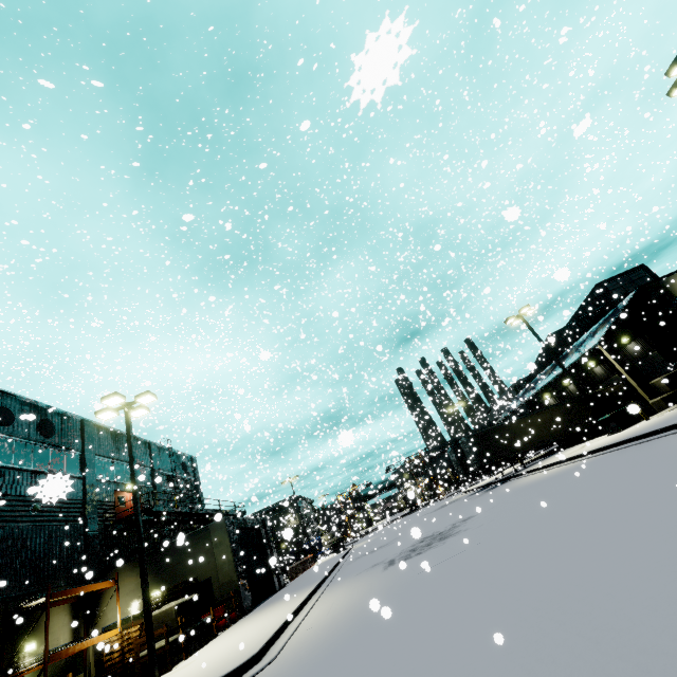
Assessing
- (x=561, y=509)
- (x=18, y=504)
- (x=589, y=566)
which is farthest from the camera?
(x=18, y=504)

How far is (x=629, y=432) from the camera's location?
57.3 feet

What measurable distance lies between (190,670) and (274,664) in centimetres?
433

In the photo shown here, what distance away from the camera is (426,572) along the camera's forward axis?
29.9 feet

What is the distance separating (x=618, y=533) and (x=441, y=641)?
10.9ft

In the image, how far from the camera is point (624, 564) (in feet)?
14.1

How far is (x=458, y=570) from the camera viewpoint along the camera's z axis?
7.82 meters

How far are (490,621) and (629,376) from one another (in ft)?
84.3

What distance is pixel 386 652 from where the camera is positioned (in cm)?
511

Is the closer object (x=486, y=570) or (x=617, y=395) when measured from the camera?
(x=486, y=570)

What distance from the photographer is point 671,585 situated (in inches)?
133

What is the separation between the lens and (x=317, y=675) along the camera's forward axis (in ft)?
18.0

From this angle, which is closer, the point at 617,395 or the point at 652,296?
the point at 652,296

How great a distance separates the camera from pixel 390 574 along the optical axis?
11336mm

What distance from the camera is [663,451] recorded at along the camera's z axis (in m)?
10.2

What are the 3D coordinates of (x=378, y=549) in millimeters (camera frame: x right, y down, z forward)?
(2684, 14281, 22906)

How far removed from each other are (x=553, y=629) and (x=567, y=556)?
7.80ft

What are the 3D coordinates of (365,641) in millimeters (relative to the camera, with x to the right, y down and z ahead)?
(480, 5389, 6020)

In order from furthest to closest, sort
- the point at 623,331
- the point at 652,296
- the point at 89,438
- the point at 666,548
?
the point at 623,331, the point at 652,296, the point at 89,438, the point at 666,548

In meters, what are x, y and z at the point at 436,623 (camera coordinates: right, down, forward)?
(1.53, 4.47, 5.30)

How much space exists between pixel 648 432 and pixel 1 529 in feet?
95.3

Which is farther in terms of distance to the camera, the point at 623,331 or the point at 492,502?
the point at 623,331

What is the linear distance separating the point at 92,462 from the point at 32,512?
5334 mm
